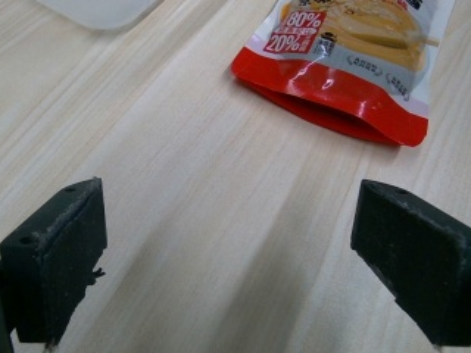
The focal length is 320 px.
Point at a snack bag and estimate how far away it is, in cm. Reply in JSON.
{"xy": [345, 66], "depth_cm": 14.6}
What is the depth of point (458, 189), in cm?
14.1
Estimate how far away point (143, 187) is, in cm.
13.5
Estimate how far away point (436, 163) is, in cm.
14.6
